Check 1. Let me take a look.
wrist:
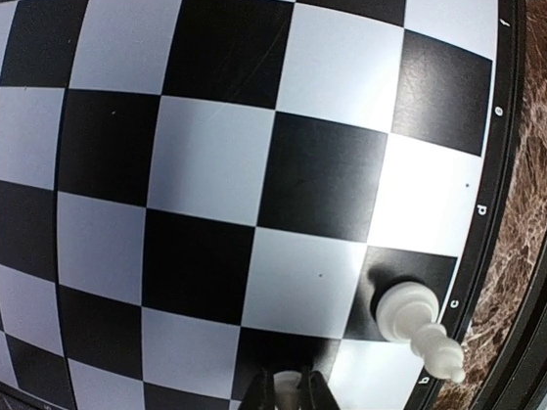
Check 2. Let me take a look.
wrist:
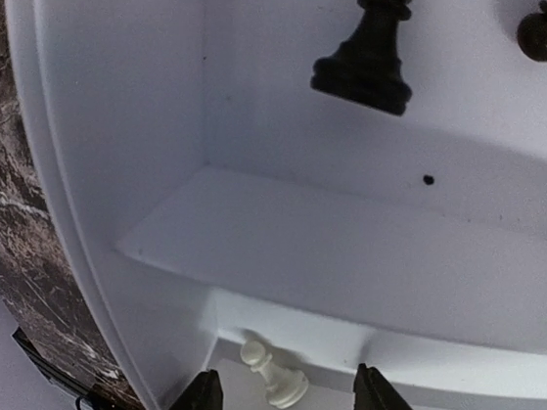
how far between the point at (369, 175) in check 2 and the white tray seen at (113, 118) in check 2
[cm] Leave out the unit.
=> 4.6
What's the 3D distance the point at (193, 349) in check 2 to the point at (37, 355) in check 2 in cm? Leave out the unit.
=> 31.6
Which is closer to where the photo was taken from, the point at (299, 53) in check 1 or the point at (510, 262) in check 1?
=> point at (299, 53) in check 1
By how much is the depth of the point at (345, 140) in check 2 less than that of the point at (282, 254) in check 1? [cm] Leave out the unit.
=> 3.2
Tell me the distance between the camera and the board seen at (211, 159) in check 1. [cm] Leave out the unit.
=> 8.8
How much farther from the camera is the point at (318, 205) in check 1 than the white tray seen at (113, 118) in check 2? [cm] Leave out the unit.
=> 4.6
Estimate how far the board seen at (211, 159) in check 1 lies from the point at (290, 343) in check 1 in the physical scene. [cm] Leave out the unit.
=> 6.0
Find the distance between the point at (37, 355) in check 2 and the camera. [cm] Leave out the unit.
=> 27.3
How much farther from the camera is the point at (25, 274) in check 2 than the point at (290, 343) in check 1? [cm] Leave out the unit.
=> 6.3
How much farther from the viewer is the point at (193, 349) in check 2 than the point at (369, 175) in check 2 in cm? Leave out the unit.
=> 2.8
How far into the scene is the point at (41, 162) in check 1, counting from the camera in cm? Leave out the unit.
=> 8.8
